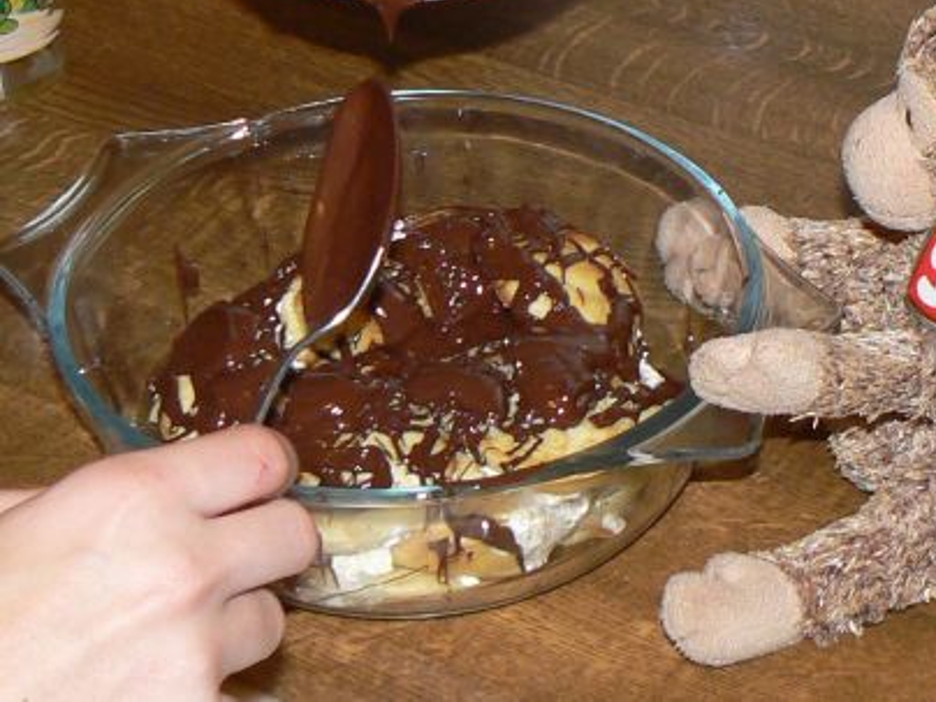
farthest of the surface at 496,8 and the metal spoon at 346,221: surface at 496,8
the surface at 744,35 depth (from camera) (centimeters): 119.2
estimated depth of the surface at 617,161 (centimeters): 102.8
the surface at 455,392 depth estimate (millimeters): 953
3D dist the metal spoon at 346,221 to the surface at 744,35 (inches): 11.0
